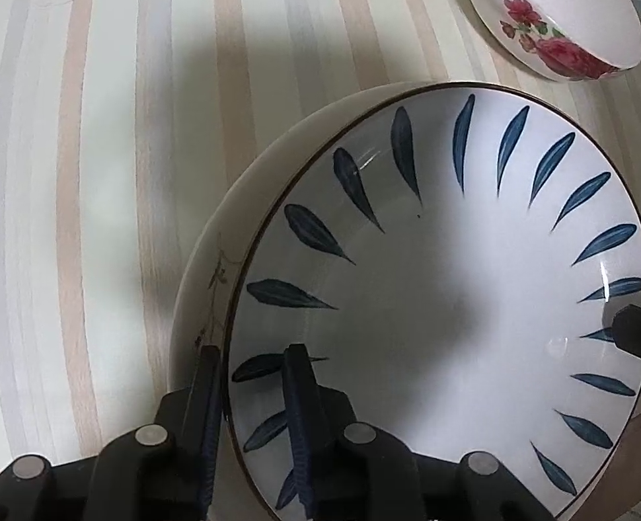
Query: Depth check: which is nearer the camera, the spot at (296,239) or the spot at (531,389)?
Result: the spot at (296,239)
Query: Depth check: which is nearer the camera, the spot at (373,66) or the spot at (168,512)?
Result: the spot at (168,512)
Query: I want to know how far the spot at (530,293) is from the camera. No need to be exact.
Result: roughly 15 centimeters
